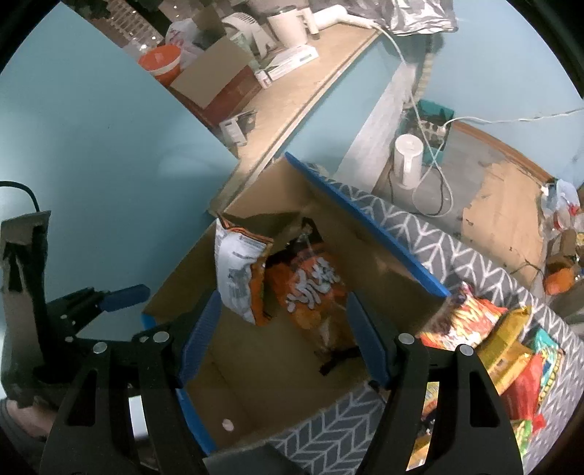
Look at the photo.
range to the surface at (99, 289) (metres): 0.27
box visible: Yes.
